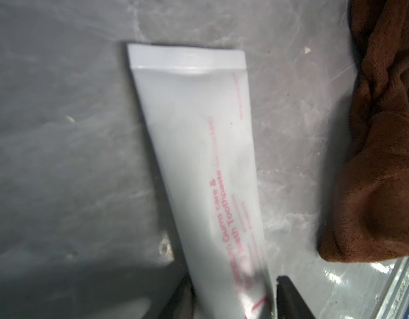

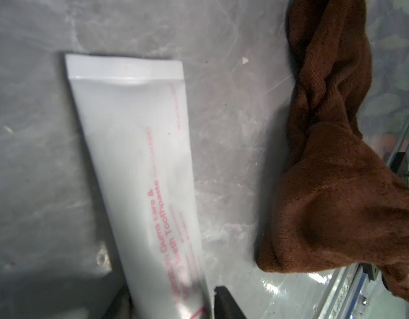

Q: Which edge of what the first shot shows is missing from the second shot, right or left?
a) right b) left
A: b) left
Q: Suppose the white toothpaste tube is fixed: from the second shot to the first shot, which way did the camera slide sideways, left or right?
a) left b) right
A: a) left
